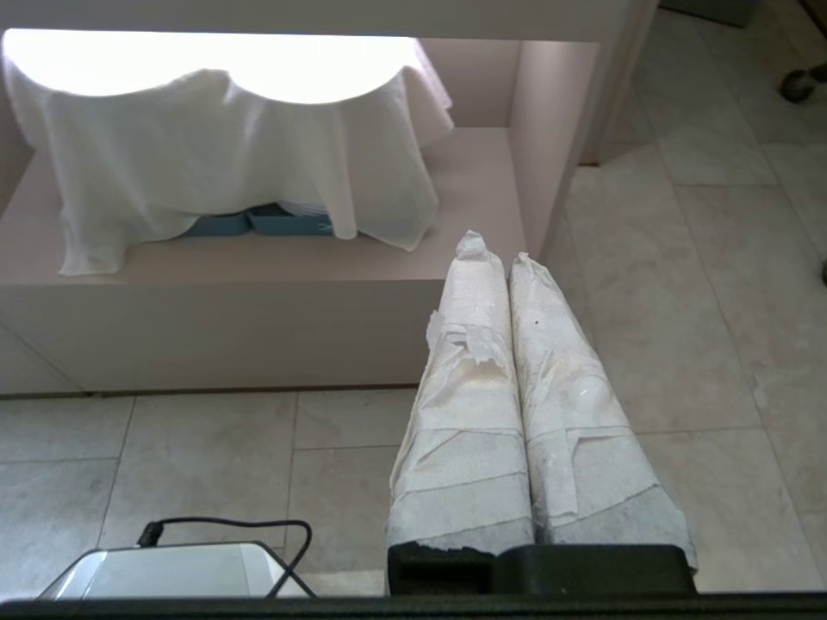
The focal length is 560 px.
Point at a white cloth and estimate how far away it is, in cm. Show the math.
Position in the image: (192, 126)
Edges: (45, 152), (421, 160)
Apparent span = √((421 − 45)² + (160 − 152)²) = 376 px
Actual span ≈ 48.7 cm
Depth = focal length × actual span / apparent span = 560 × 48.7 / 376 = 72.5 cm
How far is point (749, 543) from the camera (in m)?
1.088
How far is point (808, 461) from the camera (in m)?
1.178
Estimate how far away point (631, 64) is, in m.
1.314
